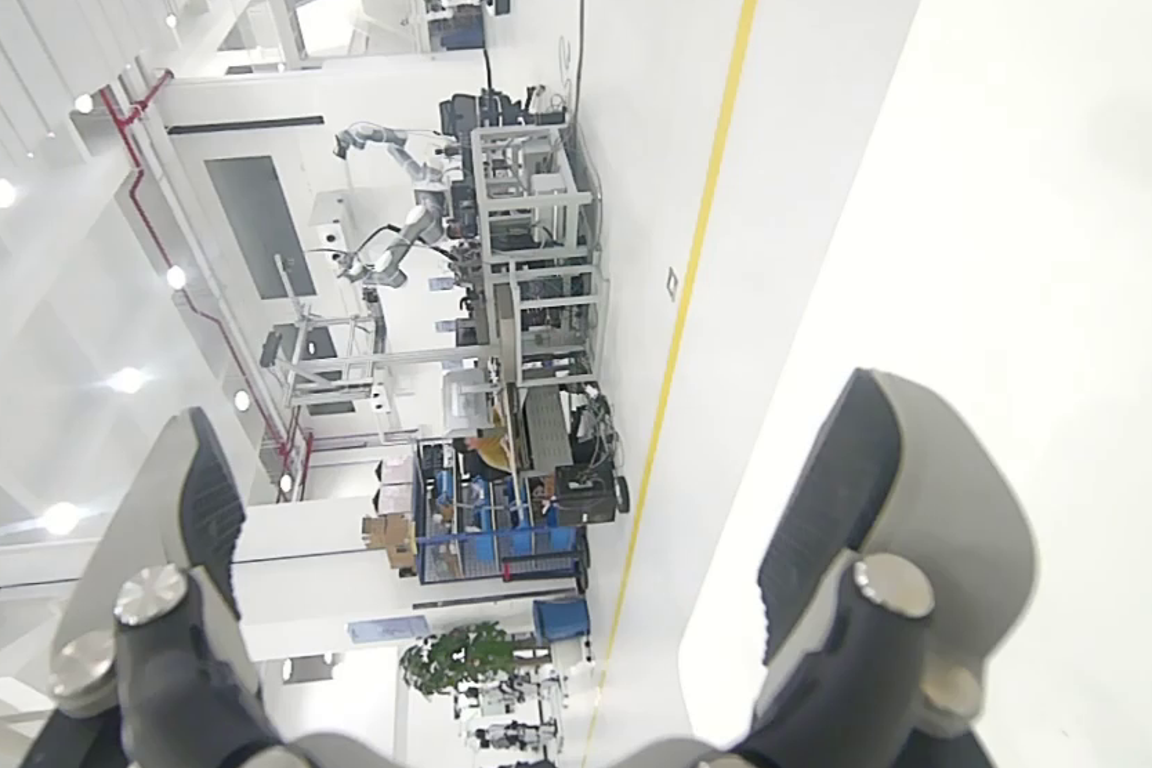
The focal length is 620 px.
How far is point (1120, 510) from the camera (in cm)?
22.0
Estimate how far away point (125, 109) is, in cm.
592.9
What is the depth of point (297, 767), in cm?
6.1
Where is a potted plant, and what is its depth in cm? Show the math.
Position in the image: (475, 651)
Edges: (402, 675), (514, 640)
Size in the image = √((514 − 402)² + (675 − 640)²) = 117 px
Real size ≈ 116.9 cm
Depth = focal length × real size / size in the image = 620 × 116.9 / 117 = 619.5 cm
